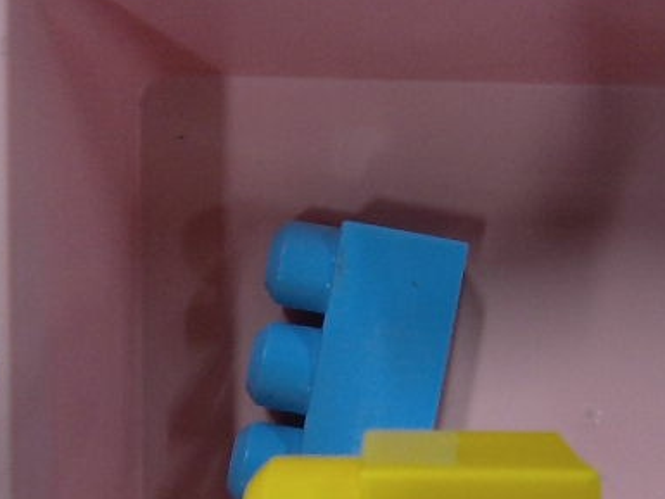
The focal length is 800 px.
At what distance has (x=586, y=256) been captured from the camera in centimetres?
27.2

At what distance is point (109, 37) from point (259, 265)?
8.6cm

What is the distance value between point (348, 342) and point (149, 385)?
74 mm

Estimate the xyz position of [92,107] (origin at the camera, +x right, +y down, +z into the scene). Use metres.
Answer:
(-0.064, -0.038, 0.220)

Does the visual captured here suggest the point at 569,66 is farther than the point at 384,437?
Yes

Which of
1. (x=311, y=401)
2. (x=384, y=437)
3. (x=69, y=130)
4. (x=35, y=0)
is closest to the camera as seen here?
(x=384, y=437)

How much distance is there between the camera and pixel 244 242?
0.876ft

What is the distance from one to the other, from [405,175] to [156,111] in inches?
3.30

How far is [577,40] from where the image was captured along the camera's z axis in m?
0.228

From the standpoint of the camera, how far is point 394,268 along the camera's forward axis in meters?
0.237

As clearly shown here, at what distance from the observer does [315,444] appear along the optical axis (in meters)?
0.234

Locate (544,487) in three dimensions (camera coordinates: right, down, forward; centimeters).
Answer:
(3.3, 3.7, 12.1)

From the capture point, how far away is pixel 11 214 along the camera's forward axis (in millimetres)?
167

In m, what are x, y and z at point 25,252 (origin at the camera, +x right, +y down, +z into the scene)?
(-0.066, 0.001, 0.174)

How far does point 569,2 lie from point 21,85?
0.128 meters

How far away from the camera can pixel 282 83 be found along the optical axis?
268mm

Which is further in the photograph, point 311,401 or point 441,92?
point 441,92

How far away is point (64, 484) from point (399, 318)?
0.335 feet

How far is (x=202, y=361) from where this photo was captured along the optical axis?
267mm

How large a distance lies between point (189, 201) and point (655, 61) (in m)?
0.152

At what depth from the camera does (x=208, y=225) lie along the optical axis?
267 millimetres

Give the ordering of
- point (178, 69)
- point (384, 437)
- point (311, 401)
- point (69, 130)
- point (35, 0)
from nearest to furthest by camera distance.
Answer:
point (384, 437) → point (35, 0) → point (69, 130) → point (311, 401) → point (178, 69)
